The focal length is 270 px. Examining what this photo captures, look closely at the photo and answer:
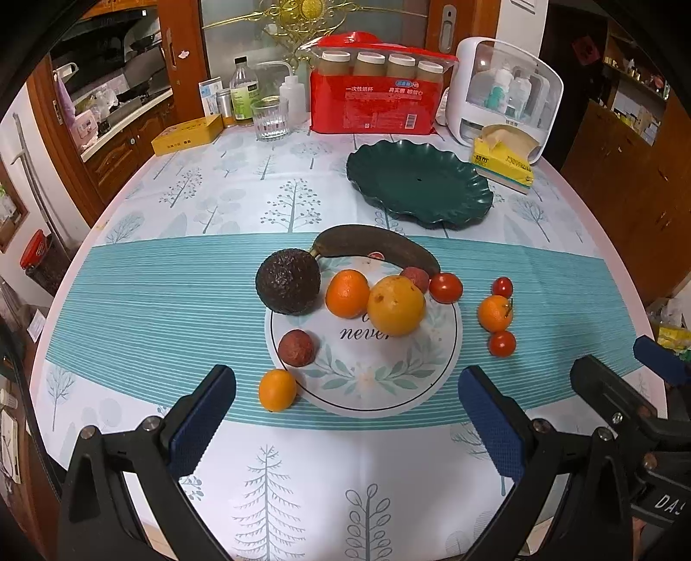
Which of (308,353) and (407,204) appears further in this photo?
(407,204)

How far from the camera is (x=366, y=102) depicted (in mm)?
441

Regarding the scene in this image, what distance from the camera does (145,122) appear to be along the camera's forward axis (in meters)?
1.058

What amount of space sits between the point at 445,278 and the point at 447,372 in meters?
0.096

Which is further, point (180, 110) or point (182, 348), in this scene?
point (180, 110)

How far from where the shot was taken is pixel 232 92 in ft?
1.553

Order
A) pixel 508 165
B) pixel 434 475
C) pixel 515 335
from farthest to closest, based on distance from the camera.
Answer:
pixel 508 165, pixel 515 335, pixel 434 475

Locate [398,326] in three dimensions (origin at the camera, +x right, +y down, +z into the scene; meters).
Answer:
(0.047, 0.030, 0.227)

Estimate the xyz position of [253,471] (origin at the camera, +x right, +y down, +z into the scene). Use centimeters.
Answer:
(-7.7, 15.2, 17.9)

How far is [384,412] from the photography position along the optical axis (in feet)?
0.702

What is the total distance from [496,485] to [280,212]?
41.6 centimetres

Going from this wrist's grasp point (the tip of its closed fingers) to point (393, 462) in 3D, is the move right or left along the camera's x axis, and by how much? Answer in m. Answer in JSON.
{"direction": "right", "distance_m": 0.042}

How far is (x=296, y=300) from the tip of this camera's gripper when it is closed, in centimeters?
11.3

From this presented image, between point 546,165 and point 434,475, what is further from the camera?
point 546,165

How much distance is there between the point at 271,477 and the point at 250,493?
2.6cm

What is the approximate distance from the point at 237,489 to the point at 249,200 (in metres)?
0.373

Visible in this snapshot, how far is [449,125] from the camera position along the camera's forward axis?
0.534m

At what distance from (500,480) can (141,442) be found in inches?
10.71

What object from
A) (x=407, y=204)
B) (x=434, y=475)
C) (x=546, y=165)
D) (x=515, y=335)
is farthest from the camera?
(x=546, y=165)

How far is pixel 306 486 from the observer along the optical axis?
0.175 m

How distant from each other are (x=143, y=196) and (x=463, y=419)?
0.632 meters

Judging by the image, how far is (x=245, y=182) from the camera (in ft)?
1.315

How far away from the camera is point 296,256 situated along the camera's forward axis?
0.238m

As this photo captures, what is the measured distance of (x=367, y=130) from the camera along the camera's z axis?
0.508 m

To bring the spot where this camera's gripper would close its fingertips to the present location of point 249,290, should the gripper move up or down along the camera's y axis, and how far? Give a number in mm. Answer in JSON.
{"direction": "up", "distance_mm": 37}

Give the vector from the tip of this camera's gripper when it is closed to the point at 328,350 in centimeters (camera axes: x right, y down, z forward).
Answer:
(-1.5, 2.0, 11.6)

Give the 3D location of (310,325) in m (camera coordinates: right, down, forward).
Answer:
(-0.033, 0.033, 0.260)
